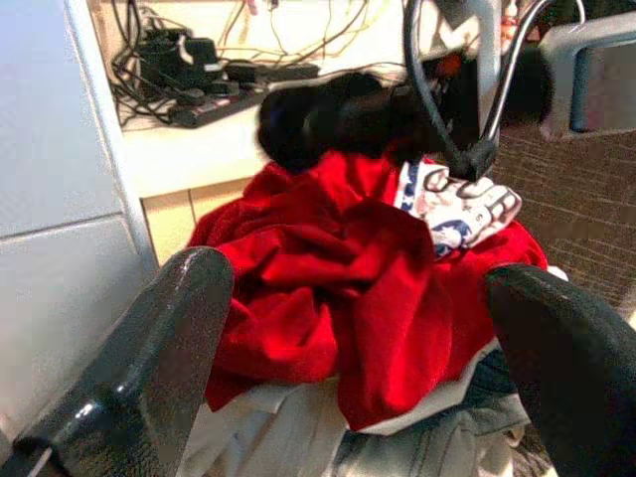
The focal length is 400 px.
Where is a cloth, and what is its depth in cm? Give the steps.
Pixel: (464, 213)
Edge pixels: (395, 197), (501, 229)
Span in pixels = √((501 − 395)² + (229 − 197)²) = 111 px
Real span ≈ 9.4 cm
Depth = focal length × real span ÷ span in pixels = 400 × 9.4 ÷ 111 = 33.9 cm
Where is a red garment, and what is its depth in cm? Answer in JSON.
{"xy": [343, 293], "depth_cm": 23.7}
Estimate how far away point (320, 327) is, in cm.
22.1
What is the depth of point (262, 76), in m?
0.93
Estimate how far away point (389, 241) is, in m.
0.26
